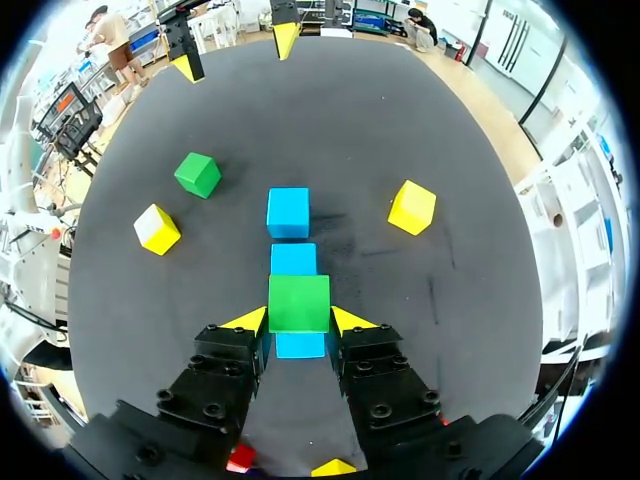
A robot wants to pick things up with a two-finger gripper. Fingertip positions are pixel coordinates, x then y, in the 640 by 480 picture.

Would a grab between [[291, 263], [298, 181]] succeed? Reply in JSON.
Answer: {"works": true}

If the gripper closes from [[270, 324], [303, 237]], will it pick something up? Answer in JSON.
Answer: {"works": false, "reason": "finger_hits_object"}

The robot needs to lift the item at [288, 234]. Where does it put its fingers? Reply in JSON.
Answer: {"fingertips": [[260, 218], [322, 218]]}

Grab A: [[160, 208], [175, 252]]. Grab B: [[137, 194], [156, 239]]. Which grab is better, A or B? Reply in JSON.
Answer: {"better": "A", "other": "finger_hits_object"}

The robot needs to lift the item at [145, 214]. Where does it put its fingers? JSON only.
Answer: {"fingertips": [[145, 250], [180, 214]]}

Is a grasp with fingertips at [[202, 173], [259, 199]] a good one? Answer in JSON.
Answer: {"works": false, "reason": "finger_hits_object"}

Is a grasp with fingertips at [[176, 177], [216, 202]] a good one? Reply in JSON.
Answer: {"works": true}

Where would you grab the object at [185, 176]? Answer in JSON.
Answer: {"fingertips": [[194, 210], [215, 153]]}

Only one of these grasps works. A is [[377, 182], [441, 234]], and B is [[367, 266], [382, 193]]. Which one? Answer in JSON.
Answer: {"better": "A", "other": "slips"}

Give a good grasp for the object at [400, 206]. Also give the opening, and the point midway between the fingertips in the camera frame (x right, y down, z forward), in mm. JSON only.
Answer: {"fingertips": [[382, 199], [431, 225]], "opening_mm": 53, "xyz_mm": [90, -18, 172]}

